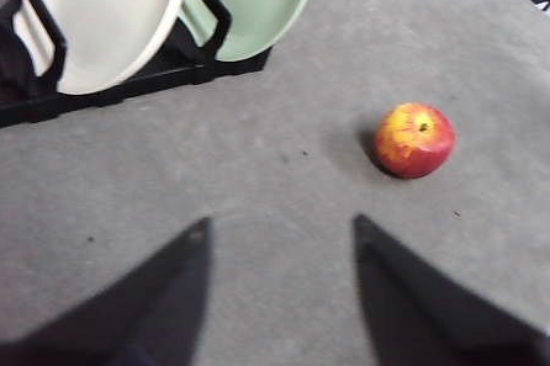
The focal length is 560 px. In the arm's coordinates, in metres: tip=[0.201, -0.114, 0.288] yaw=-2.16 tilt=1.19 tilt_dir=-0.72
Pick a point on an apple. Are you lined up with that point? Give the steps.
Apple: at (414, 136)
Where the gripper would land, going straight down: below the image
Gap right in the image ≈ 0.203 m
Gap up in the image ≈ 0.309 m
Image right, in the arm's axes = (cos(yaw), sin(yaw)) = (cos(-2.16), sin(-2.16)) = (-0.556, -0.831)
Image up, in the arm's axes = (-sin(yaw), cos(yaw)) = (0.831, -0.556)
Move = gap right × image right + gap up × image up = 0.203 × (-0.556, -0.831) + 0.309 × (0.831, -0.556) = (0.144, -0.340) m
Target = tip + move = (0.201, -0.114) + (0.144, -0.340) = (0.345, -0.454) m
Distance to move = √(0.144² + (-0.340)²) = 0.369 m
Lined up (within 0.02 m)? 0.369 ≥ 0.02, so no
